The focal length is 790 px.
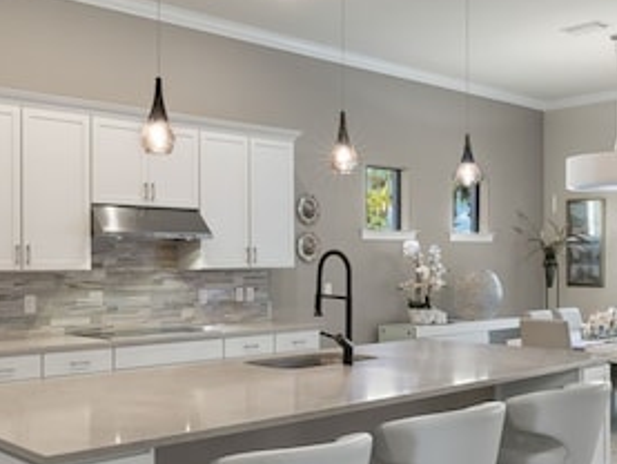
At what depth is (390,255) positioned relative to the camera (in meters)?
7.58

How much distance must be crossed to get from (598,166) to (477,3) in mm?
1527

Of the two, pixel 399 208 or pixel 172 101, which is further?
pixel 399 208

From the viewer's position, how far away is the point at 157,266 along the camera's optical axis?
5798 mm

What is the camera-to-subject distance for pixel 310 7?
5971 mm

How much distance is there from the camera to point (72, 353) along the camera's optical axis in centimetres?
466

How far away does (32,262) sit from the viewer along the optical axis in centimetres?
483

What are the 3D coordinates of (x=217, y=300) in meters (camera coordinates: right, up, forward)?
(-0.73, -0.54, 6.20)

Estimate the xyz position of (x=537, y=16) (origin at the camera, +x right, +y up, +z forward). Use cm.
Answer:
(175, 164, 621)

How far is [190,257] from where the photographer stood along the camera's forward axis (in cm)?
580

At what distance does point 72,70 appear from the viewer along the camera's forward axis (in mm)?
5407

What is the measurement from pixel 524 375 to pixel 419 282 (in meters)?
3.98

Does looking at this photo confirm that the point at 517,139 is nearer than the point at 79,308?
No

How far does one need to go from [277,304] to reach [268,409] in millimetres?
4014

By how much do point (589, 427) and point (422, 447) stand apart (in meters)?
1.09

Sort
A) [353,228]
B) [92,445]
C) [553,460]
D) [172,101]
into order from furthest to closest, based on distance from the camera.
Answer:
[353,228] → [172,101] → [553,460] → [92,445]

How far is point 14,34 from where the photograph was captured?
5141 mm

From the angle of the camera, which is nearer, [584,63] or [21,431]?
[21,431]

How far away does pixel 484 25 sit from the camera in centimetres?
644

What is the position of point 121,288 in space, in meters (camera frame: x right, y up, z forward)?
(-1.34, -0.41, 5.59)

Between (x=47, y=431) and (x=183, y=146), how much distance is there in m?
3.61

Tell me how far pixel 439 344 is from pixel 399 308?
293 centimetres

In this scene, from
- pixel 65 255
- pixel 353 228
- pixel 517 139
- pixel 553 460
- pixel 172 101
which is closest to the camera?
pixel 553 460
